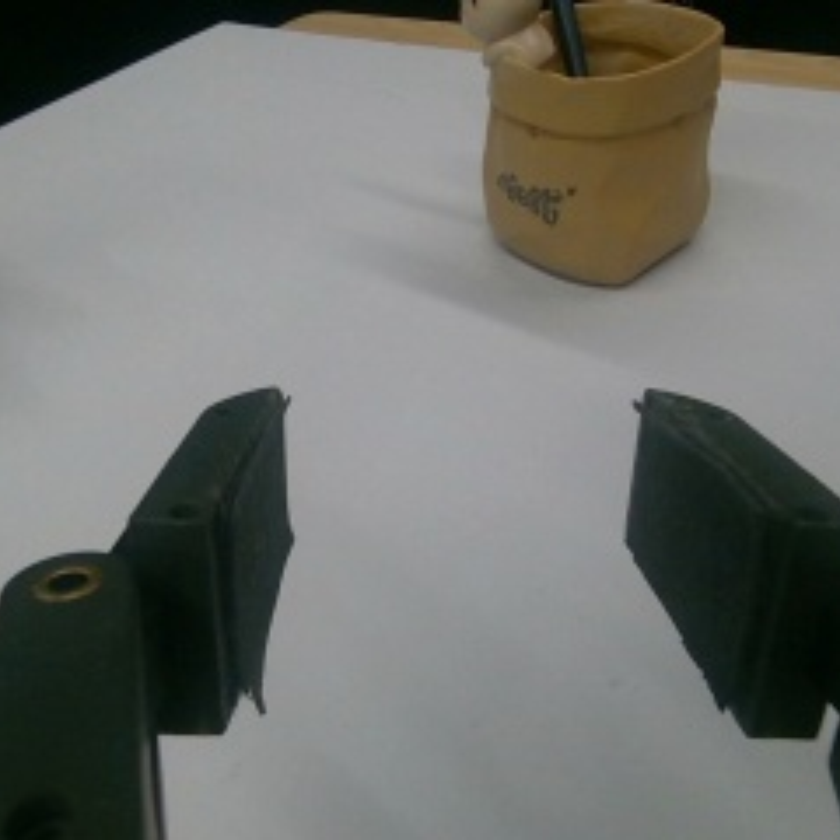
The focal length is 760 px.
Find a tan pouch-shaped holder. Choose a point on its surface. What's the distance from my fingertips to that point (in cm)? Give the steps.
Where the fingertips would meet: at (454, 478), depth ≈ 11.2 cm
Tan pouch-shaped holder: at (600, 138), depth ≈ 24.1 cm
Ahead = object depth - fingertip depth = 24.1 - 11.2 = 12.9 cm
Right of the fingertips ≈ 5.7 cm
Down from the fingertips ≈ -9.9 cm
Total distance = sqrt(ahead^2 + right^2 + down^2) = sqrt(12.9^2 + 5.7^2 + (-9.9)^2) = 17.2 cm
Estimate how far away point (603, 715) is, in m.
0.17
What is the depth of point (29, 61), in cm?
72.3
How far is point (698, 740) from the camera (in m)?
0.16
